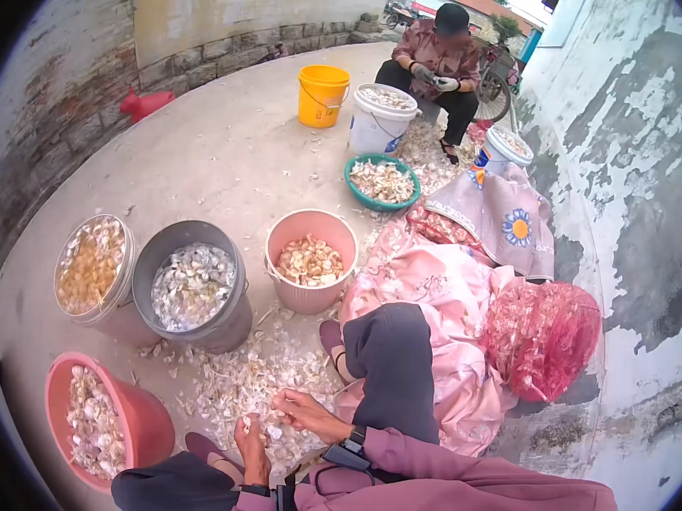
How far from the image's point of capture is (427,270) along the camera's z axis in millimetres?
847

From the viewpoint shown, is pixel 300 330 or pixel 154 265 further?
pixel 300 330

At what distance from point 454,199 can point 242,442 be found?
104.2cm

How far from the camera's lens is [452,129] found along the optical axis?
128.2cm

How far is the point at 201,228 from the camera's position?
61.5 centimetres

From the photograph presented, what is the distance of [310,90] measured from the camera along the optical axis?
1.16m

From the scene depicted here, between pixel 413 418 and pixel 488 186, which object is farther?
pixel 488 186

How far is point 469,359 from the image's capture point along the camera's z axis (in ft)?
1.88

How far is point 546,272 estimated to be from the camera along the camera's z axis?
2.693ft

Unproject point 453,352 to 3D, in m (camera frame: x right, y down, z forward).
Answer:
(0.291, 0.259, 0.613)

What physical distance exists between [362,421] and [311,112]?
1388 mm

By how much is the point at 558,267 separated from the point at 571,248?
0.10 m

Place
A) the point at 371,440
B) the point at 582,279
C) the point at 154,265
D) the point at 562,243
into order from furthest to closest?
the point at 562,243
the point at 582,279
the point at 154,265
the point at 371,440

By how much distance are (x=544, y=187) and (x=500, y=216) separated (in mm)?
773

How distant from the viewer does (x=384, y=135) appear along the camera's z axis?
1101 mm

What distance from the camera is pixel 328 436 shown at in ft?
1.13

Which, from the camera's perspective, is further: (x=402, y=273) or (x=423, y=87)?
(x=423, y=87)

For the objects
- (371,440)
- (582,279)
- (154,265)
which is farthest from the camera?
(582,279)

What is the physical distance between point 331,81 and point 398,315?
4.146 ft

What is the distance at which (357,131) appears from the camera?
1.15 m

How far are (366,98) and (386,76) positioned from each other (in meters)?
0.28

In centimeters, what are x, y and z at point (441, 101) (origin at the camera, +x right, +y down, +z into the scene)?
(58.1, -90.8, 127.6)

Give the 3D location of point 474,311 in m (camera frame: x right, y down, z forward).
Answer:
(0.387, 0.170, 0.688)
